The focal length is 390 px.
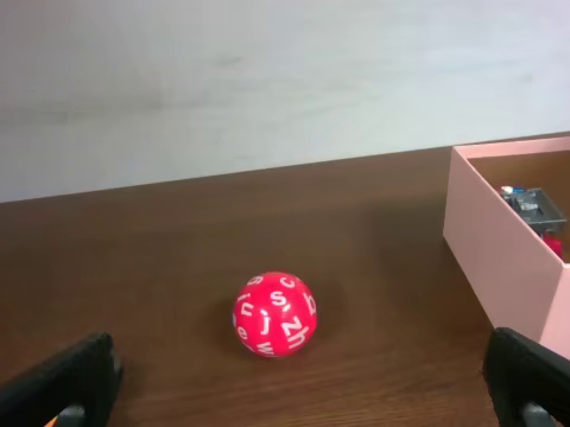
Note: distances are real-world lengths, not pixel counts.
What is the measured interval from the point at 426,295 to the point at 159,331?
0.240 meters

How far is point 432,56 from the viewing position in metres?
0.561

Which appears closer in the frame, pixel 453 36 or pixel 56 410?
pixel 56 410

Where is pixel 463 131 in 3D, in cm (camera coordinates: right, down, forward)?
(29.6, -13.6, 62.1)

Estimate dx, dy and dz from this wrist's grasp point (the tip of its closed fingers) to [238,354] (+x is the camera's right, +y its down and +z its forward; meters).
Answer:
(-0.042, 0.079, 0.217)

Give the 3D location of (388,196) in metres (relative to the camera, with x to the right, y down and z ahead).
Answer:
(0.139, -0.023, 0.507)

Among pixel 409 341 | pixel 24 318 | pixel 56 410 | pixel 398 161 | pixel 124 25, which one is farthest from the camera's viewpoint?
pixel 398 161

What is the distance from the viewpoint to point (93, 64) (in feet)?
1.801

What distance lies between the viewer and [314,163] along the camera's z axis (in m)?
0.633

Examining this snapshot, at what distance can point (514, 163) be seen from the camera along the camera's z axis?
0.361 metres

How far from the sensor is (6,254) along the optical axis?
19.58 inches

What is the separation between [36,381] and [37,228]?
563 millimetres

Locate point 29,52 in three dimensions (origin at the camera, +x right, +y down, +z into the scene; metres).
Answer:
(-0.347, -0.219, 0.539)

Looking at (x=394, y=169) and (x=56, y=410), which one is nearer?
(x=56, y=410)

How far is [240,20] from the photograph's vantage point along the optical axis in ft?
1.735

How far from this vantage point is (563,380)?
6.5 cm

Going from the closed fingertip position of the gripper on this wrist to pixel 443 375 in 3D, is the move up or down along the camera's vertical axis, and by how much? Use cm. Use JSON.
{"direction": "down", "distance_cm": 8.2}

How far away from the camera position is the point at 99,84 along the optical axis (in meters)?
0.562

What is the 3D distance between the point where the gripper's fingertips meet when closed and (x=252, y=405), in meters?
0.204

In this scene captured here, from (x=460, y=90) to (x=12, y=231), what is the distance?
68.8cm

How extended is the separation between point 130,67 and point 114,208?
0.663 feet

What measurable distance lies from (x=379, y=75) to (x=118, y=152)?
1.373 feet

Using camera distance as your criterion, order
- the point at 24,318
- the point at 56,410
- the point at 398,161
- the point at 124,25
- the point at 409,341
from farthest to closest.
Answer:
the point at 398,161 > the point at 124,25 > the point at 24,318 > the point at 409,341 > the point at 56,410

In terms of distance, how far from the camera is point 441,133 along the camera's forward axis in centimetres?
62.1

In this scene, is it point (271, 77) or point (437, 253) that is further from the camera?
point (271, 77)

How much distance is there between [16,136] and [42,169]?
5.7 centimetres

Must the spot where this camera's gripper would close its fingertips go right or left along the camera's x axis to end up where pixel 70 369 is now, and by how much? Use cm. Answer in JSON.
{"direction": "left", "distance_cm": 4.7}
